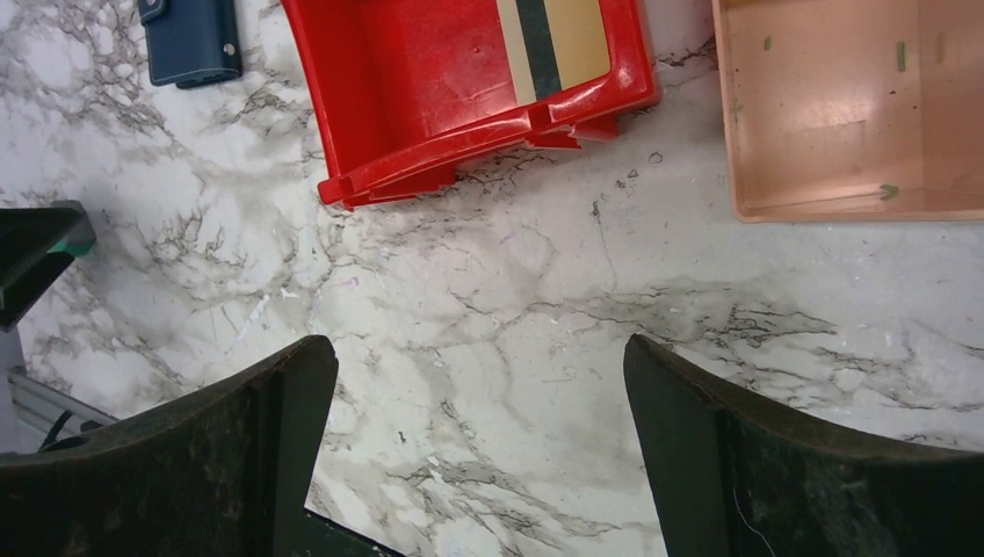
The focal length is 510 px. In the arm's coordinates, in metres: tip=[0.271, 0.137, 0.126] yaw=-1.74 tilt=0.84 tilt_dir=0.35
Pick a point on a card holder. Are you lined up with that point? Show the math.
Card holder: pixel (193, 37)
Going straight down, the gripper lands at: (596, 285)
Gap right in the picture ~ -0.258 m
Gap up in the picture ~ 0.147 m
Picture right, in the arm's axes = (cos(yaw), sin(yaw)) = (cos(-1.74), sin(-1.74)) = (-0.168, -0.986)
Picture up, in the arm's axes = (-sin(yaw), cos(yaw)) = (0.986, -0.168)
Move = gap right * picture right + gap up * picture up = -0.258 * (-0.168, -0.986) + 0.147 * (0.986, -0.168) = (0.188, 0.230) m
Target = tip + move = (0.271, 0.137) + (0.188, 0.230) = (0.459, 0.367) m
Distance to move = sqrt(0.188**2 + 0.230**2) = 0.297 m
Lined up (within 0.02 m)? 0.297 >= 0.02, so no
